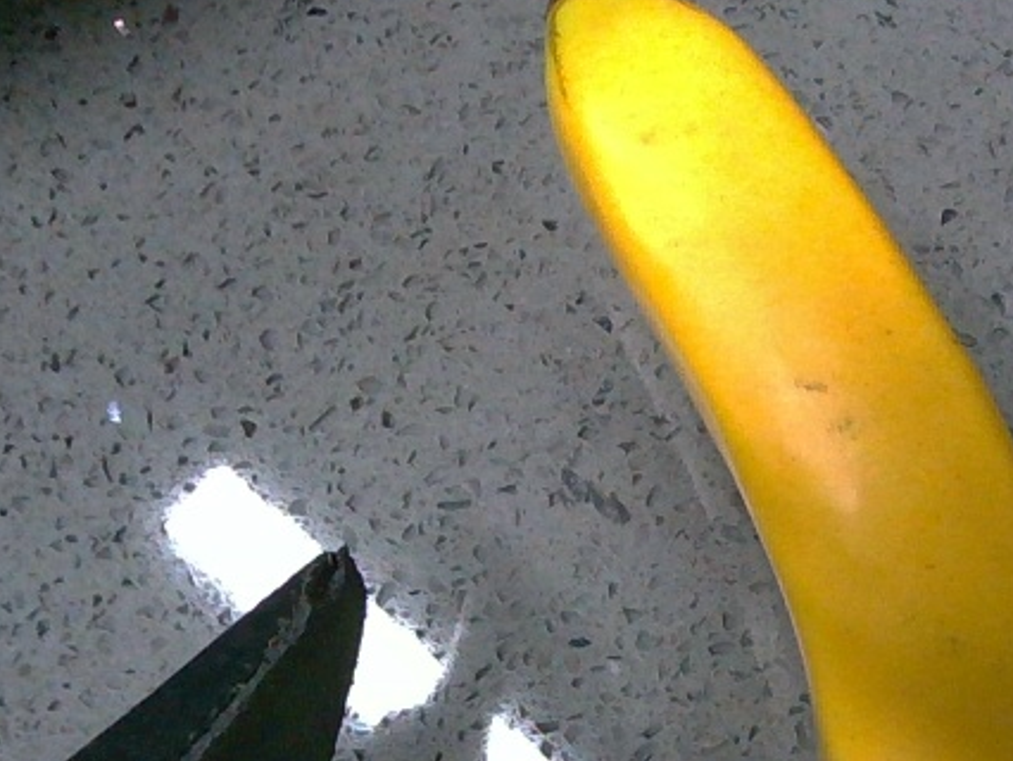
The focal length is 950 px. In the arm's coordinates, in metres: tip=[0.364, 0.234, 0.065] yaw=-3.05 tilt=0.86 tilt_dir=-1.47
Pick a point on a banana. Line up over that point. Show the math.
Banana: pixel (831, 417)
Going straight down, the gripper lands at: (693, 601)
Gap right in the image ≈ 0.013 m
Gap up in the image ≈ 0.017 m
Image right, in the arm's axes = (cos(yaw), sin(yaw)) = (cos(-3.05), sin(-3.05)) = (-0.996, -0.091)
Image up, in the arm's axes = (-sin(yaw), cos(yaw)) = (0.091, -0.996)
Move = gap right · image right + gap up · image up = 0.013 · (-0.996, -0.091) + 0.017 · (0.091, -0.996) = (-0.011, -0.018) m
New position = tip + move = (0.364, 0.234) + (-0.011, -0.018) = (0.353, 0.216) m
Length of the move = √((-0.011)² + (-0.018)²) = 0.021 m
Lined up to begin with (within 0.02 m)? 0.021 ≥ 0.02, so no
